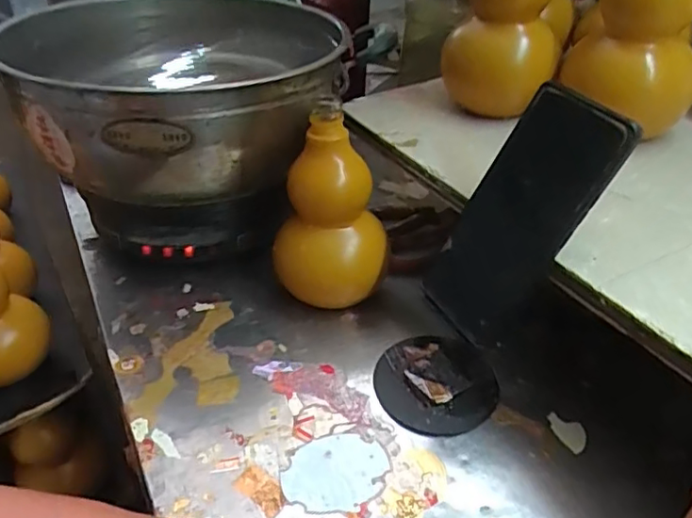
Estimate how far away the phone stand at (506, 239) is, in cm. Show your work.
Endpoints: (587, 98), (408, 430)
Real span ≈ 25.4 cm
Span in the image = √((587 − 408)² + (430 − 98)²) = 377 px
Focal length ≈ 600 px
Depth = focal length × real span / span in the image = 600 × 25.4 / 377 = 40.4 cm
